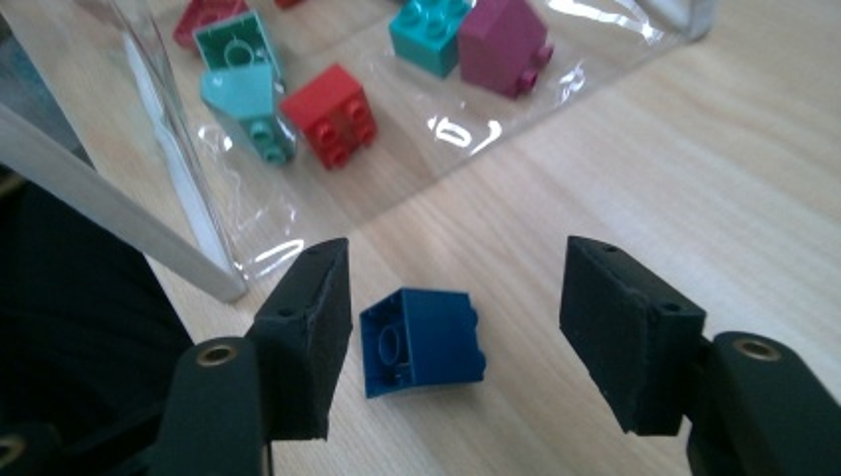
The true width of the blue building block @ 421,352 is 4 cm.
